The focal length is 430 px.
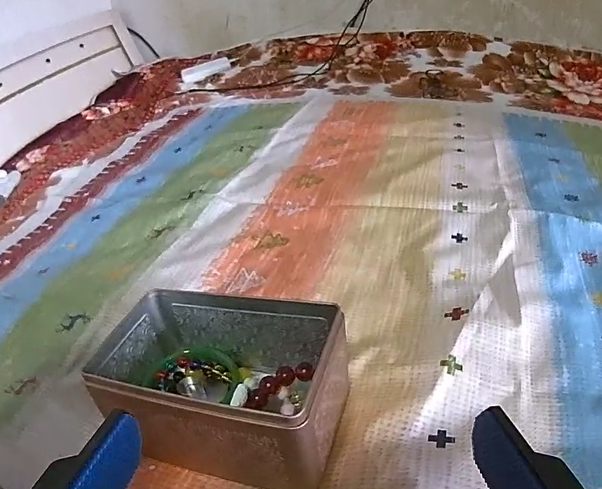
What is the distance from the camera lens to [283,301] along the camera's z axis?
263 mm

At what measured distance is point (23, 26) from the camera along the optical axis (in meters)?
0.946

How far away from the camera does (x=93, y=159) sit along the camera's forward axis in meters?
0.781

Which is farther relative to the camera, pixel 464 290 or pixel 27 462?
pixel 464 290

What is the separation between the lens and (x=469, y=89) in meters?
0.843

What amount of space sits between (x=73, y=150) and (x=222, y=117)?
342mm

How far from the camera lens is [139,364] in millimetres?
274

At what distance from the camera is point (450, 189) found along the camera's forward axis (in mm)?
492

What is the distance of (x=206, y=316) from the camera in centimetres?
29.0

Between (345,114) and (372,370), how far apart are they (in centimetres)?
57.2

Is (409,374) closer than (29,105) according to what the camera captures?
Yes

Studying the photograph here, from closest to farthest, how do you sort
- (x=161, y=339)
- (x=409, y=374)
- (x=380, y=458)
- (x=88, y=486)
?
(x=88, y=486) < (x=380, y=458) < (x=409, y=374) < (x=161, y=339)

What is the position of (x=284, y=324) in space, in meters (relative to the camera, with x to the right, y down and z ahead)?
(-0.011, 0.051, 0.271)

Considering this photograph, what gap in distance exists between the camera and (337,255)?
0.413 metres

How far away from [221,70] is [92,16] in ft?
1.774

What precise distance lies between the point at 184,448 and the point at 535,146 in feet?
2.049

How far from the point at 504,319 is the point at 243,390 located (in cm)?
20.2

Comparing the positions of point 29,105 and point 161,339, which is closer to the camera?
point 161,339

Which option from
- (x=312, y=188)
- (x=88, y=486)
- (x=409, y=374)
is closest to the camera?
(x=88, y=486)

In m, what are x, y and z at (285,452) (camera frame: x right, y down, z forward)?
(-0.008, 0.101, 0.192)

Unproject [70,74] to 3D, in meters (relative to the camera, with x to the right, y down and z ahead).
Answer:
(-0.689, -0.535, 1.100)

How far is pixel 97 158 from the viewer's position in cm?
77.8

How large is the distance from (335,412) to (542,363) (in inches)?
6.25
